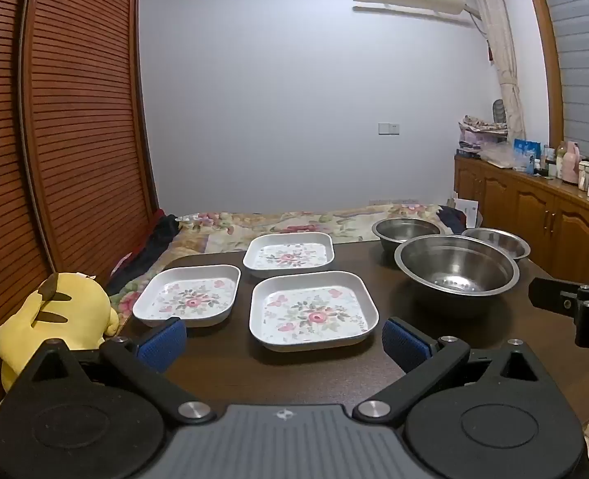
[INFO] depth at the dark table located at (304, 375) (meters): 0.3
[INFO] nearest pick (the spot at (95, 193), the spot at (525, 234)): spot at (95, 193)
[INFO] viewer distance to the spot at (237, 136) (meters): 2.2
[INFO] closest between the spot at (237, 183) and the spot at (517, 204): spot at (517, 204)
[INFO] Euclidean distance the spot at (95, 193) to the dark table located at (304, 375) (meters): 1.0
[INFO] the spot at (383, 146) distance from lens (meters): 2.2
